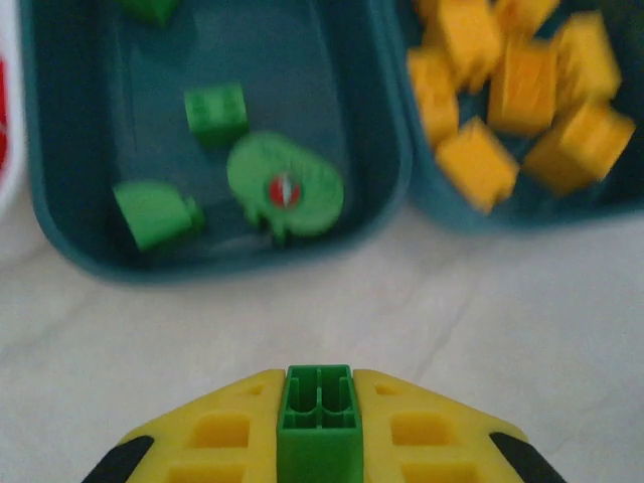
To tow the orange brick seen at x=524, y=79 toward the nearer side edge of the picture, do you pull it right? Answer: yes
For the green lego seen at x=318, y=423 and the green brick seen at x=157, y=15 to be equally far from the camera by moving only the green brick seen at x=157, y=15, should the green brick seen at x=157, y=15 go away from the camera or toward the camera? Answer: toward the camera
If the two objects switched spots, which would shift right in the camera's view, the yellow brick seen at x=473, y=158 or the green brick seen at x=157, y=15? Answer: the green brick
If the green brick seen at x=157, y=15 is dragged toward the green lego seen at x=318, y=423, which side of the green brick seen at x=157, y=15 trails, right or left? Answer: left
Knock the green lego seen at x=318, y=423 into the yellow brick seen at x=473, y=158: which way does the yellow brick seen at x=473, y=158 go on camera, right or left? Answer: right
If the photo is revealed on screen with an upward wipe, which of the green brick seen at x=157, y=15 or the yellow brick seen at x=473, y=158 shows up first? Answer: the yellow brick
